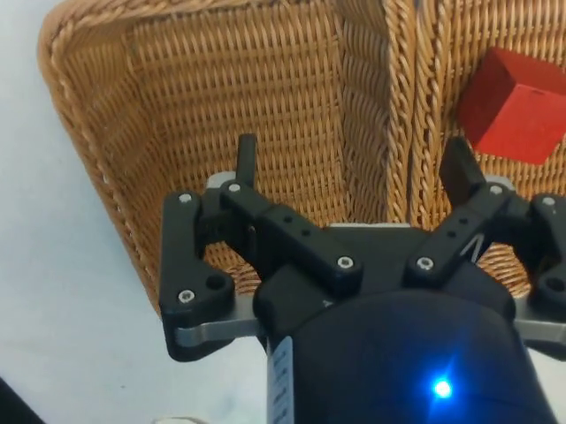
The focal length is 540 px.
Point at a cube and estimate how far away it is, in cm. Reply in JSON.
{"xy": [513, 106], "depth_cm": 32.0}
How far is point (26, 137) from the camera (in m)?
0.384
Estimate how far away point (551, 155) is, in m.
0.416
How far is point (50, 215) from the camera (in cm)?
43.8
